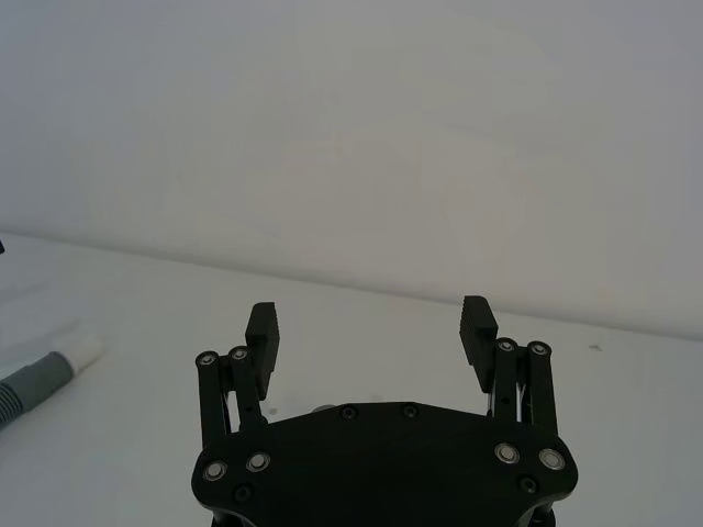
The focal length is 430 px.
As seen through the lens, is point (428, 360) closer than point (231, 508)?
No

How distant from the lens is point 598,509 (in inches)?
11.25

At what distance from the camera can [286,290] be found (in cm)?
49.1

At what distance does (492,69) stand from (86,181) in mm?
474

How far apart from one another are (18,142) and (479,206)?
535 millimetres

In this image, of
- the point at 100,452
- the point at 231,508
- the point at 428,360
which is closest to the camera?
the point at 231,508

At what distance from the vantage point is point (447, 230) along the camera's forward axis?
0.46 meters

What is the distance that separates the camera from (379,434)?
0.366ft

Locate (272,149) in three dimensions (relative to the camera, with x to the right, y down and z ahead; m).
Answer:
(-0.085, -0.120, 0.455)

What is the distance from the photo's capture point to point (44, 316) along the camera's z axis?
0.43m

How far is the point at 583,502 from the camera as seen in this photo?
290 millimetres

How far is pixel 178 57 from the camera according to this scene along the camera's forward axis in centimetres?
42.5

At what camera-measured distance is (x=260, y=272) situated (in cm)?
54.0

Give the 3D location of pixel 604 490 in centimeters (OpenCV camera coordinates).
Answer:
(17.5, 15.8, 29.8)

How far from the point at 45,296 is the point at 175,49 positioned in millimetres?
291

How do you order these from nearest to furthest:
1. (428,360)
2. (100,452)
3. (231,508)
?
(231,508), (100,452), (428,360)

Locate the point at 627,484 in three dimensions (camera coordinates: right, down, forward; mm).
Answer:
(194, 157, 303)

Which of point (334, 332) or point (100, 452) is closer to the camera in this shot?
point (100, 452)

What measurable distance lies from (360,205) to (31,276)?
0.38m

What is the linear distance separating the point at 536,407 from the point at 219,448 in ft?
0.30

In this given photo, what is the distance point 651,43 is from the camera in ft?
1.15

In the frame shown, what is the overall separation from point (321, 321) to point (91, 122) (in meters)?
0.34

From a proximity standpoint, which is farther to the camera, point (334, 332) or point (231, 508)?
point (334, 332)
